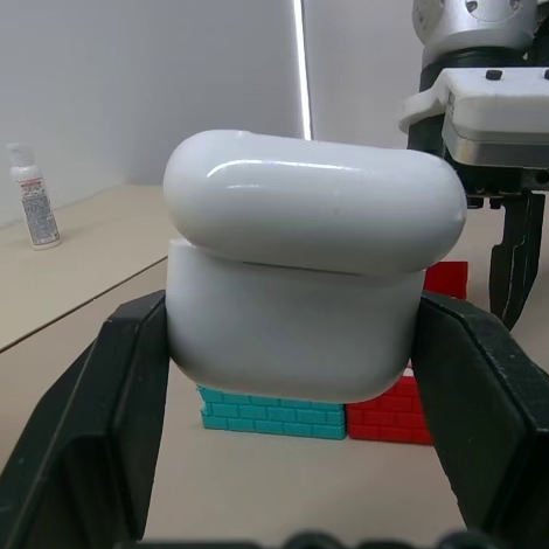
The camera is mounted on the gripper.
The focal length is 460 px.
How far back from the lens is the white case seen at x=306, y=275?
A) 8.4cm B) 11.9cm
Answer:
A
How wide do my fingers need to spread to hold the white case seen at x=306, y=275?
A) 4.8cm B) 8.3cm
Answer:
A
